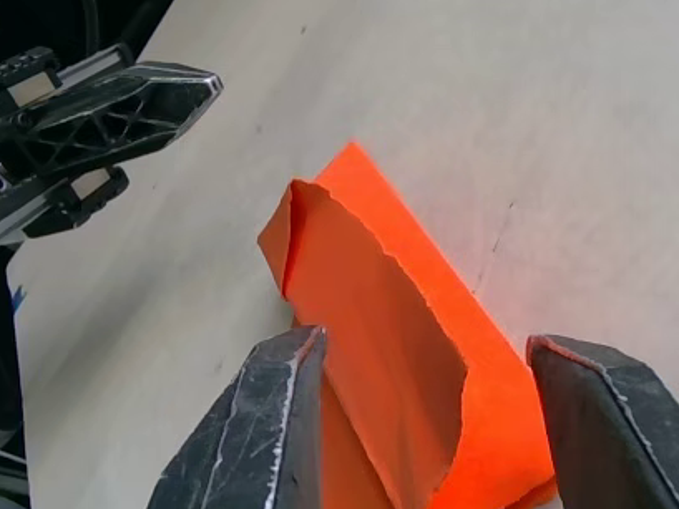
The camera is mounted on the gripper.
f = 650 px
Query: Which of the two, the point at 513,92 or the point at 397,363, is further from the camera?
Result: the point at 513,92
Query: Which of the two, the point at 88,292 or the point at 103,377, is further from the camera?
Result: the point at 88,292
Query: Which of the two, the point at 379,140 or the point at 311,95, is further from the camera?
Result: the point at 311,95
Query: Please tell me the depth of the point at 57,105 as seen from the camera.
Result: about 0.236 metres
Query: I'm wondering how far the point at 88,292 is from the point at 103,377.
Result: about 0.098 metres
